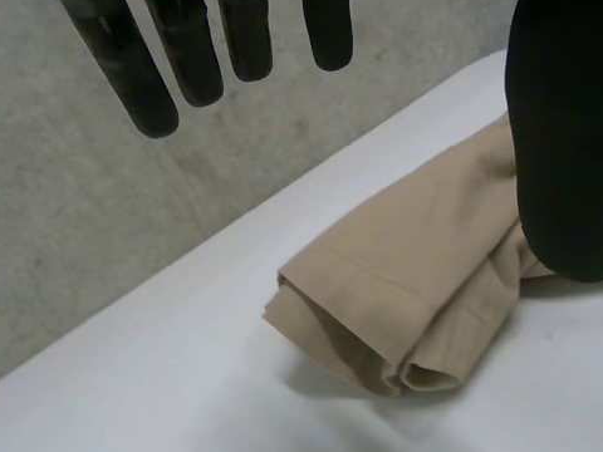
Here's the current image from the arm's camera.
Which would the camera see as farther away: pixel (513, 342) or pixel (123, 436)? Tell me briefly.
Pixel (123, 436).
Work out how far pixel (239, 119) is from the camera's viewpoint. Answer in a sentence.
Pixel (239, 119) sits about 74.7 centimeters away.
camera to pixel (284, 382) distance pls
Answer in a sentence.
The camera is 36.7 centimeters from pixel (284, 382).
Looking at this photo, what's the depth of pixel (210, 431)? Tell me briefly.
36.2 centimeters, roughly.
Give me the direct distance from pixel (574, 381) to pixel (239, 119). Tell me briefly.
59.6 centimeters or so.
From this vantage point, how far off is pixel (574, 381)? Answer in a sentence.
That's 26.1 centimeters.
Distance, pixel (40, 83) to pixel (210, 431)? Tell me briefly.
Best guess: 49.1 centimeters.
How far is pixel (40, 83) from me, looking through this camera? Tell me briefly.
62.3 centimeters or so.
